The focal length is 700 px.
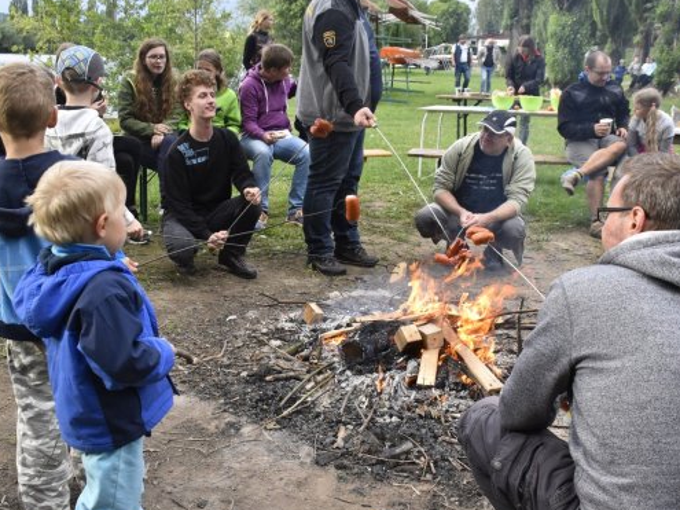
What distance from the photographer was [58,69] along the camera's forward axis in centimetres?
425

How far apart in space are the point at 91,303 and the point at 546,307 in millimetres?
1409

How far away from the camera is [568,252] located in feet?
23.5

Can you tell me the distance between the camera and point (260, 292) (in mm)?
5742

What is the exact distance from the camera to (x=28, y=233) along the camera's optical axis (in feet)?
9.15

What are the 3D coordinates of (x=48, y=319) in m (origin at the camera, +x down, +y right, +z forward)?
(0.21, -0.96, 2.31)

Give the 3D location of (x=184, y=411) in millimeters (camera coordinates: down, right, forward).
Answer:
(870, -862, 3880)

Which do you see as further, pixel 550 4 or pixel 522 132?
pixel 550 4

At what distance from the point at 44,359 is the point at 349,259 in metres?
3.91

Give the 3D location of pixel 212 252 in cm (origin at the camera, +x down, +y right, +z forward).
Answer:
(-3, -121, 663)

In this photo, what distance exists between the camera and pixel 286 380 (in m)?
4.16

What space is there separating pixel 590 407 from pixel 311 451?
6.07 feet

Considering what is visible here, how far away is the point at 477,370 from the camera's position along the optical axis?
12.7 ft

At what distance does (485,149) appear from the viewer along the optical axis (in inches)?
236

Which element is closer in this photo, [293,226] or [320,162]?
[320,162]

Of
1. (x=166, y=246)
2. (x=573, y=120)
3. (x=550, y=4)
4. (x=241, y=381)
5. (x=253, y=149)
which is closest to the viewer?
(x=241, y=381)

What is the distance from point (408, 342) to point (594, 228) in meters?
4.52

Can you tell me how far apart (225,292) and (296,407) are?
6.80ft

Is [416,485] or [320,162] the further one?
[320,162]

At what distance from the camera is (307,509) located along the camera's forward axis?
3087 millimetres

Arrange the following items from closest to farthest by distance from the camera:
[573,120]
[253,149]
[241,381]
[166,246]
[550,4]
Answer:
[241,381] < [166,246] < [253,149] < [573,120] < [550,4]

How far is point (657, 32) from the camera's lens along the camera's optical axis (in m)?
27.0

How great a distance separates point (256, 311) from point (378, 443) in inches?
79.3
